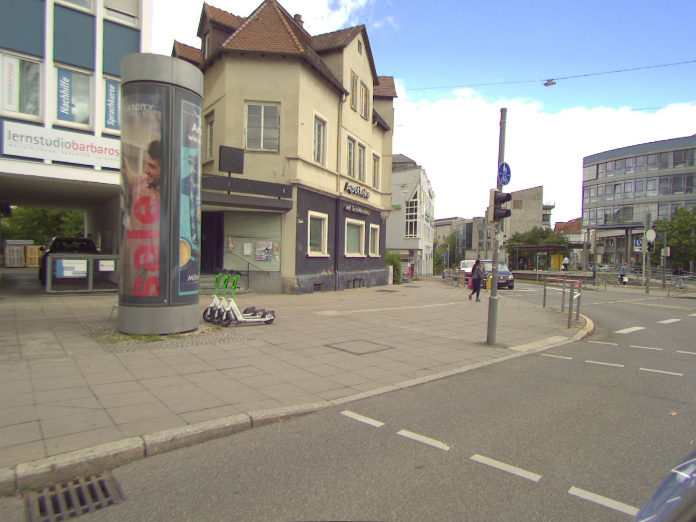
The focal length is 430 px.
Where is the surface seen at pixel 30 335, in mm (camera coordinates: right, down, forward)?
(-5293, 1195, 7098)

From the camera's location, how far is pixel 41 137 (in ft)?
36.6

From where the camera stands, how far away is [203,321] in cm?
937

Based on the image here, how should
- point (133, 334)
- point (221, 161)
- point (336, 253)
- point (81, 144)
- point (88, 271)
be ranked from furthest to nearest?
point (336, 253) > point (221, 161) > point (88, 271) > point (81, 144) > point (133, 334)

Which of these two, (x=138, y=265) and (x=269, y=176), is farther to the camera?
(x=269, y=176)

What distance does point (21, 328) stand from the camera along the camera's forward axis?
7531 millimetres

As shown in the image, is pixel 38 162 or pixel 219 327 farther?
pixel 38 162

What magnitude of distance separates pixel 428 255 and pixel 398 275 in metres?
23.6

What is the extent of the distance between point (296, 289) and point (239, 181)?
14.7 feet

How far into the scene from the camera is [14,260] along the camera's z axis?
23.3m

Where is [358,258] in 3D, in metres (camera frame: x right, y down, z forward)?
(0.52, -0.12, 21.98)

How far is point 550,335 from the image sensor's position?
29.5ft

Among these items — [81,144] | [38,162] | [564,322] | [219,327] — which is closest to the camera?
[219,327]

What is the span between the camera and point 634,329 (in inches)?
403

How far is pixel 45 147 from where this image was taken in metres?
11.2

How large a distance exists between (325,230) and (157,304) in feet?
38.5

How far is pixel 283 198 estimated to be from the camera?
15.4 m

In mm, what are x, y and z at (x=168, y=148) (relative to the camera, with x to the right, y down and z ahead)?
(-3181, -1912, 7559)

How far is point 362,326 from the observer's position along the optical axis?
9464 millimetres

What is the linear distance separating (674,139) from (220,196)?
67.1 m

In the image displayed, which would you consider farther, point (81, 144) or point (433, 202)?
point (433, 202)

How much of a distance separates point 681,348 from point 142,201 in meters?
9.88

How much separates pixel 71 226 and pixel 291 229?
16916 millimetres
